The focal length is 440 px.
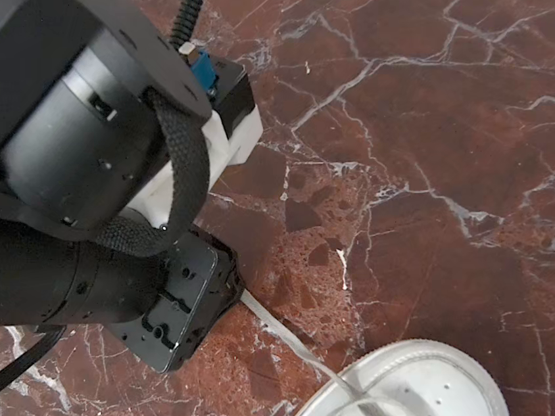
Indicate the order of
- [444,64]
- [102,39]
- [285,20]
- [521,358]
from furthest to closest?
1. [285,20]
2. [444,64]
3. [521,358]
4. [102,39]

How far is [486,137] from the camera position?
0.313 meters

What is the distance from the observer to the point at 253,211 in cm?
34.0

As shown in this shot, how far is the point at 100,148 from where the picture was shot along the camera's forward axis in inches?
4.85

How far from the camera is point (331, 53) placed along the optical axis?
384mm

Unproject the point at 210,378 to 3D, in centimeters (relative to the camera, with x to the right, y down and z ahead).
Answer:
(-4.7, 11.0, 29.4)

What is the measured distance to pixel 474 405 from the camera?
0.203 metres

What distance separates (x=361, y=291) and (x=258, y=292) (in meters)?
0.071

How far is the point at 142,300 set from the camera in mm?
213

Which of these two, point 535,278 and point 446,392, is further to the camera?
point 535,278

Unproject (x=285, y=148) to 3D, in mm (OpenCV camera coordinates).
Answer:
(4, -43, 357)

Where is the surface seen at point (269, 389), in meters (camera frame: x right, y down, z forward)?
(-0.006, 0.110, 0.280)

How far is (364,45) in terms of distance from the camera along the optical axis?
1.239 ft

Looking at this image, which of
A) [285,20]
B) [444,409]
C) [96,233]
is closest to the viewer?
[96,233]

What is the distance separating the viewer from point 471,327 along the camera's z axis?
0.265 meters

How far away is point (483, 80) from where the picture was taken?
332 millimetres

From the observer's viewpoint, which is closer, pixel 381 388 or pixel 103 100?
pixel 103 100

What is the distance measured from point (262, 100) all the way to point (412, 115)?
0.402ft

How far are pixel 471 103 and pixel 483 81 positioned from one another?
18 mm

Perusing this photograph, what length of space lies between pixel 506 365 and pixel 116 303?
21.1cm

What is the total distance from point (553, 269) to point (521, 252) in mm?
18

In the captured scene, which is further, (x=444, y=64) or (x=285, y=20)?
(x=285, y=20)

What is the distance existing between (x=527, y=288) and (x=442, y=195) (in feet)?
0.236
